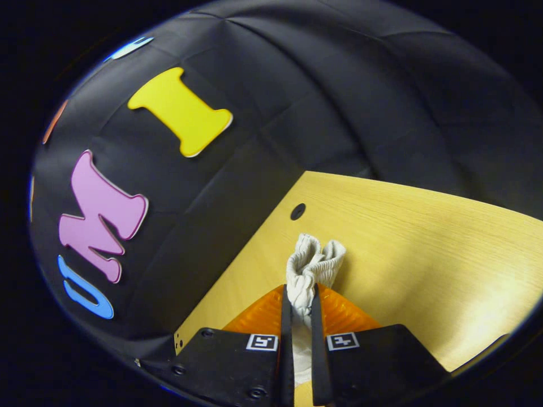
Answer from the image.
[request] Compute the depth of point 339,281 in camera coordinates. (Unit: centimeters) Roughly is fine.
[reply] 24
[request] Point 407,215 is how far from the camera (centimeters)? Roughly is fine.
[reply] 22
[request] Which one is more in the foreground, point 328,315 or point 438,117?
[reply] point 328,315
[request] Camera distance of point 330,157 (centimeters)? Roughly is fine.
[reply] 61
